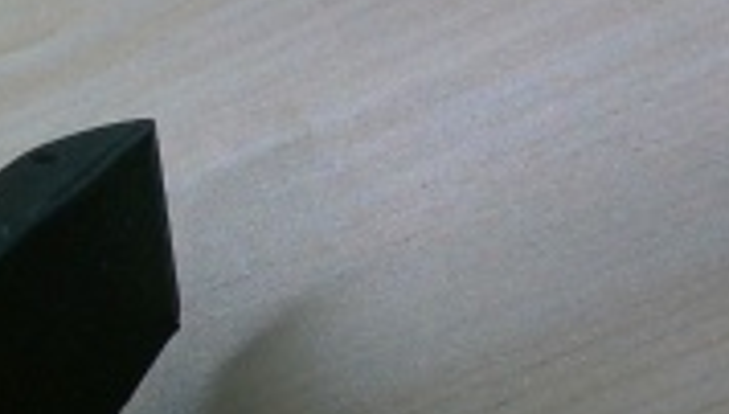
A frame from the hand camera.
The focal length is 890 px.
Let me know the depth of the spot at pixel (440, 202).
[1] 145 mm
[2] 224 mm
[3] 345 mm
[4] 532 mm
[1]
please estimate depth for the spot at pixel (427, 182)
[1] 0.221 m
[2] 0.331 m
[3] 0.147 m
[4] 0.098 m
[3]
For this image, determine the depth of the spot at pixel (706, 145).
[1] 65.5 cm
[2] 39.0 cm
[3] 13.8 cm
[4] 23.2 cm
[3]
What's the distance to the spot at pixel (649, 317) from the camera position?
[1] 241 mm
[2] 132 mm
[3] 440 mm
[2]
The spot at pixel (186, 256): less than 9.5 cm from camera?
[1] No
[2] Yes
[1]
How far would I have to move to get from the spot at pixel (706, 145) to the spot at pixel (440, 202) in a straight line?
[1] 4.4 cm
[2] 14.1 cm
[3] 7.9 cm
[1]
